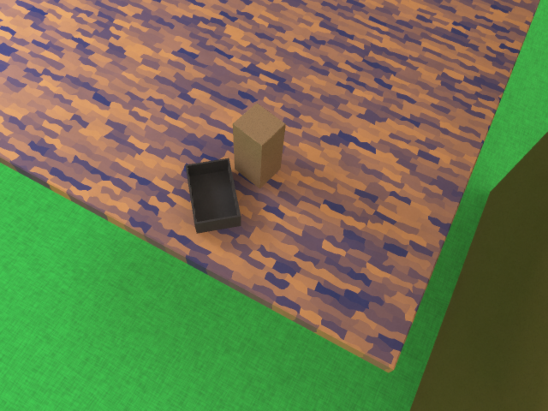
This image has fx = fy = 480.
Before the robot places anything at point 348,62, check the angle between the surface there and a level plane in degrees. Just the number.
0
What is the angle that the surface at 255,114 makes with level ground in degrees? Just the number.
0
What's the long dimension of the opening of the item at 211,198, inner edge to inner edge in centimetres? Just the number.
8.8
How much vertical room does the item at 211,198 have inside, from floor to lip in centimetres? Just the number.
2.9
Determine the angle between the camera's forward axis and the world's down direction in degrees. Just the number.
27
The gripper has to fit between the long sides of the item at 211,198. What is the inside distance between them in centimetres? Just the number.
5.7
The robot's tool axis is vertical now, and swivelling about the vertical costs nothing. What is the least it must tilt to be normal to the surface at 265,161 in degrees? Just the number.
90
